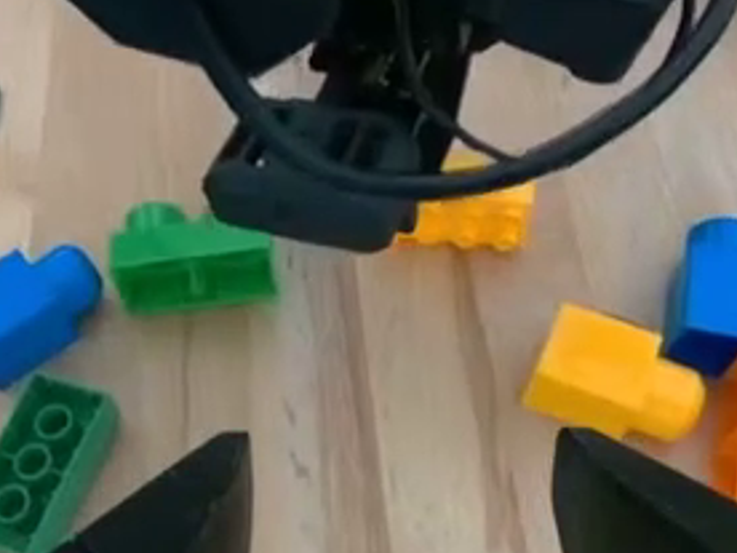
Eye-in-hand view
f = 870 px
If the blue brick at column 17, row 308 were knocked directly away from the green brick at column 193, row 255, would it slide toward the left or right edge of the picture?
left
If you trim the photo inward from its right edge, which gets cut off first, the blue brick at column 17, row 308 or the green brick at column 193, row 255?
the green brick
